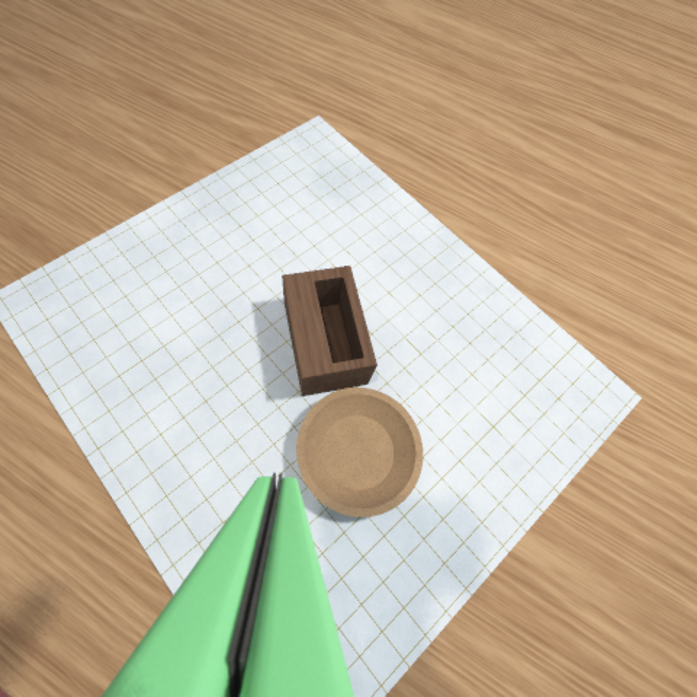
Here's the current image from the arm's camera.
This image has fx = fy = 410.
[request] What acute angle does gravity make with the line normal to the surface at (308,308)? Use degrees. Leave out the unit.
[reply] 0
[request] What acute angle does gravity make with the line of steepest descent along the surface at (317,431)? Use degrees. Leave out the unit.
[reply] 45
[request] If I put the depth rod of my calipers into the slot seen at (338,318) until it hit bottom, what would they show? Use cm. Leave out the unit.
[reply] 3.9
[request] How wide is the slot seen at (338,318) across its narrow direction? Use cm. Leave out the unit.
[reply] 2.1
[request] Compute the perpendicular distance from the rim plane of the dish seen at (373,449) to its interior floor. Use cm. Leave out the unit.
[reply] 1.2
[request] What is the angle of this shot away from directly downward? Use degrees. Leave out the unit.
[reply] 24
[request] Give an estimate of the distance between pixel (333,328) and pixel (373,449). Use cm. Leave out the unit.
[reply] 9.4
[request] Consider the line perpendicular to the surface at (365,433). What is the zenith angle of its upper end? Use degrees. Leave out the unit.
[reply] 0
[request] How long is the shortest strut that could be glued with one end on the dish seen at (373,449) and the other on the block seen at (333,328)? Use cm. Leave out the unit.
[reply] 0.4
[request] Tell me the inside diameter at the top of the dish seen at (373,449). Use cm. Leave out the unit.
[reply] 7.2
